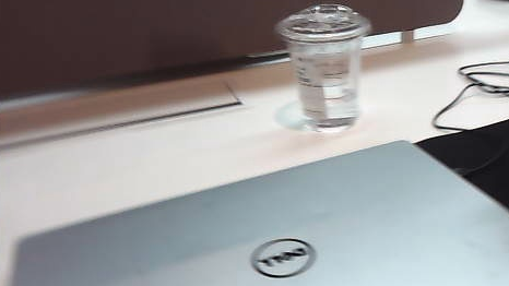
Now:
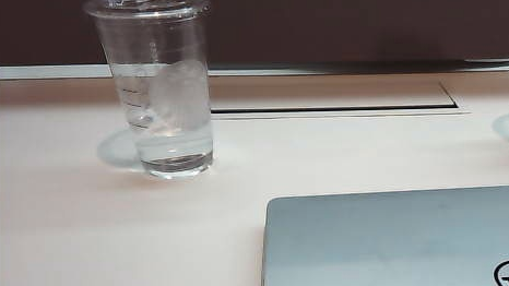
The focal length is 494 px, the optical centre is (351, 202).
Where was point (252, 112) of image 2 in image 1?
[12, 148]
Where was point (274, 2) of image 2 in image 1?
[18, 25]
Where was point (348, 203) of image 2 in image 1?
[108, 224]
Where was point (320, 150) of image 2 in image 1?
[89, 173]
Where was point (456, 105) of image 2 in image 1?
[239, 102]
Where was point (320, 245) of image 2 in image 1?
[71, 275]
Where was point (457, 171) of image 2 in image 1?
[234, 167]
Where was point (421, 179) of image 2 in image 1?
[197, 182]
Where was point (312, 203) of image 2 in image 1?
[66, 232]
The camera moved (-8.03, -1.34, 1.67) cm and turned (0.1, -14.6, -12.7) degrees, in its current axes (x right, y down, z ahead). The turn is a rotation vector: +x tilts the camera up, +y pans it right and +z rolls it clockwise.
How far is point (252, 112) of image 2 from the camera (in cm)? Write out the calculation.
In image 1: (12, 148)
Lens distortion: small
With the camera's turn undone = (12, 148) rotated by (-0.1, 14.6, 12.7) degrees = (189, 104)
Shift in x = 189 - 252 = -63 px
Pixels from centre = 189 - 351 = -162 px
Depth = (focal length * move right - pixels from centre * move ahead) / shift = (494 * (-8.03) - (-162) * 1.67) / (-63) = (-3966.82 - (-270.54)) / (-63) = -3696.28 / (-63) = 58.7 cm
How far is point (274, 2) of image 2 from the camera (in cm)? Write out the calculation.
In image 1: (18, 25)
Lens distortion: small
With the camera's turn undone = (18, 25) rotated by (-0.1, 14.6, 12.7) degrees = (216, -2)
Shift in x = 216 - 274 = -58 px
Pixels from centre = 216 - 351 = -135 px
Depth = (focal length * move right - pixels from centre * move ahead) / shift = (494 * (-8.03) - (-135) * 1.67) / (-58) = (-3966.82 - (-225.45)) / (-58) = -3741.37 / (-58) = 64.5 cm
